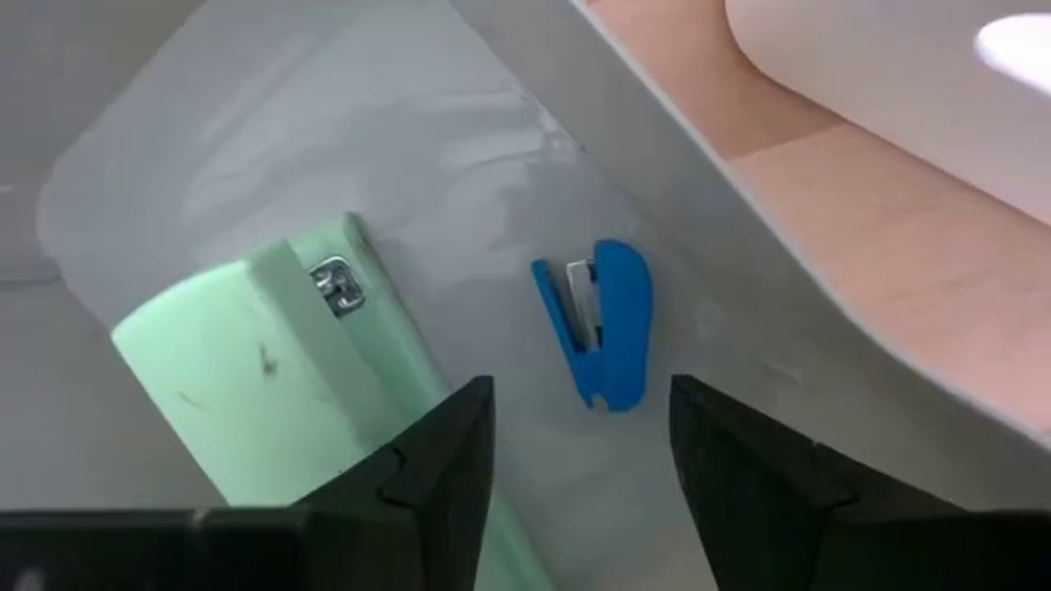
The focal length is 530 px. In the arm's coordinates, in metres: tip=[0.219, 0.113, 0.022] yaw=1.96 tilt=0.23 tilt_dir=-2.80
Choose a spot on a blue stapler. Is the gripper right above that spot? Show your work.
Blue stapler: pixel (611, 288)
Spot straight below the gripper: (568, 362)
Offset right in the picture ≈ 0.011 m
Offset up in the picture ≈ 0.019 m
Picture right, in the arm's axes = (cos(yaw), sin(yaw)) = (cos(1.96), sin(1.96)) = (-0.379, 0.925)
Picture up, in the arm's axes = (-sin(yaw), cos(yaw)) = (-0.925, -0.379)
Move = offset right × picture right + offset up × picture up = 0.011 × (-0.379, 0.925) + 0.019 × (-0.925, -0.379) = (-0.022, 0.003) m
New position = tip + move = (0.219, 0.113) + (-0.022, 0.003) = (0.197, 0.116) m
Distance to move = √((-0.022)² + 0.003²) = 0.022 m
Lined up (within 0.02 m)? 0.022 ≥ 0.02, so no
